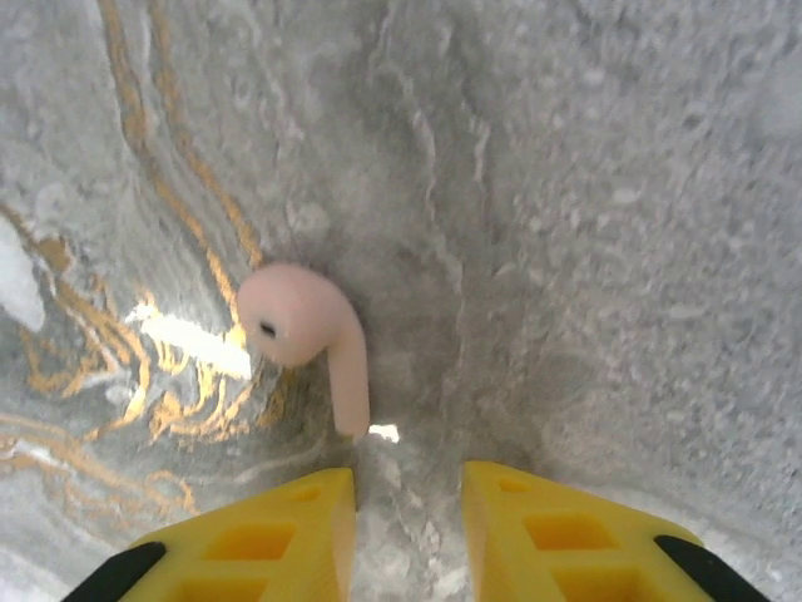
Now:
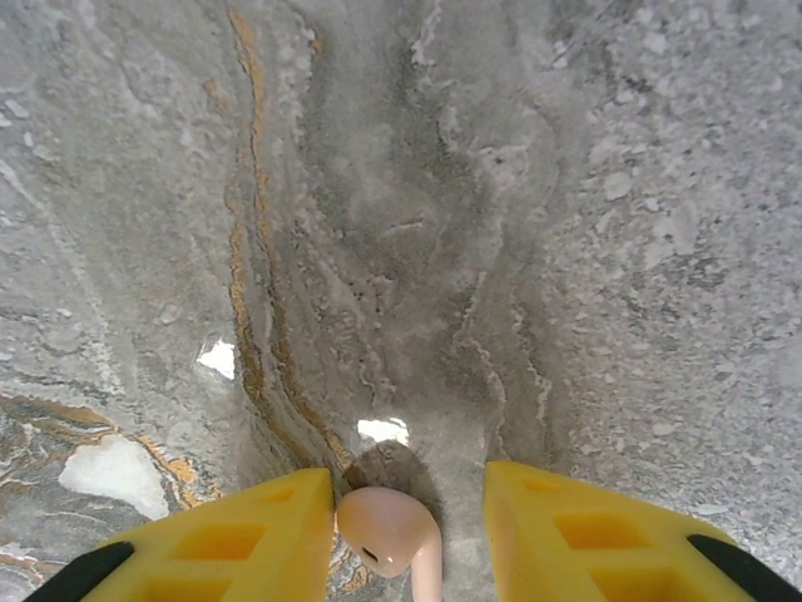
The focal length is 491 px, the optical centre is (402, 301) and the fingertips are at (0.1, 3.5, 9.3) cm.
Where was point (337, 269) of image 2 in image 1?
out of view
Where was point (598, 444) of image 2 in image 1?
[549, 217]
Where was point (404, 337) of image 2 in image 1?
[309, 60]
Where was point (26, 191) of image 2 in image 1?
out of view
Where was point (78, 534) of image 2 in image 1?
out of view
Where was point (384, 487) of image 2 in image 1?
[293, 266]
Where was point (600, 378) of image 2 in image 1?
[548, 120]
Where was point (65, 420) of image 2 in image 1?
out of view
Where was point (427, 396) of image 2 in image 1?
[342, 146]
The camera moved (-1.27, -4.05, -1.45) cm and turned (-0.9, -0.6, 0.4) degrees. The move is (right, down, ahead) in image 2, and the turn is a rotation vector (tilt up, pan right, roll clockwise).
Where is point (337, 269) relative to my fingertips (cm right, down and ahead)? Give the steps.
Same point in image 1: out of view, so can't triangulate
Estimated depth: about 7.8 cm
Right of the camera = (x - centre x) * depth / focal length = (337 - 402) * 7.8 / 491 = -1.0 cm
Down from the camera = (y - centre y) * depth / focal length = (269 - 301) * 7.8 / 491 = -0.5 cm
From the fingertips = (right, down, depth) - fingertips = (-1.0, -0.5, 7.8) - (0.1, 3.5, 9.3) = (-1.1, -4.0, -1.5) cm
Between the fingers? no
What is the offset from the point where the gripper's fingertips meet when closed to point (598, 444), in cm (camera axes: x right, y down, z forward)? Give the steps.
Same point in image 1: (549, 217)
Lens distortion: small
Corrected for the turn = (549, 217) rotated by (0.9, 0.6, -0.4) degrees = (554, 208)
Shift in y = 208 - 444 = -236 px
Pixels from centre = 208 - 301 = -93 px
Depth = (focal length * move down - pixels from centre * move ahead) / shift = (491 * (-4.05) - (-93) * (-1.45)) / (-236) = (-1988.55 - 134.85) / (-236) = -2123.4 / (-236) = 9.0 cm
Right of the camera = (x - centre x) * depth / focal length = (598 - 402) * 9.0 / 491 = 3.6 cm
Down from the camera = (y - centre y) * depth / focal length = (444 - 301) * 9.0 / 491 = 2.6 cm
From the fingertips = (right, down, depth) - fingertips = (3.6, 2.6, 9.0) - (0.1, 3.5, 9.3) = (3.5, -0.9, -0.3) cm
Between the fingers? maybe
